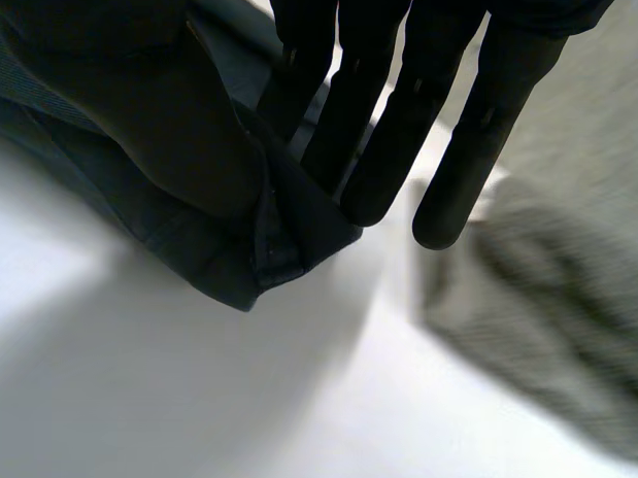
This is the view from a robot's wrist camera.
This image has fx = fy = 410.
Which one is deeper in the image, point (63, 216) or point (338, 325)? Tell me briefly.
Point (338, 325), I'd say.

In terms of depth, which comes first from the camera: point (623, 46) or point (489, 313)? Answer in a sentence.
That's point (489, 313).

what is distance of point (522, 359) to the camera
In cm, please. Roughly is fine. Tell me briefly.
Somewhere near 21 cm.

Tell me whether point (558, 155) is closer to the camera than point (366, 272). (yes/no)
No

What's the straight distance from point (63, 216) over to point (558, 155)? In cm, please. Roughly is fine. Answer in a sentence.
It's about 62 cm.

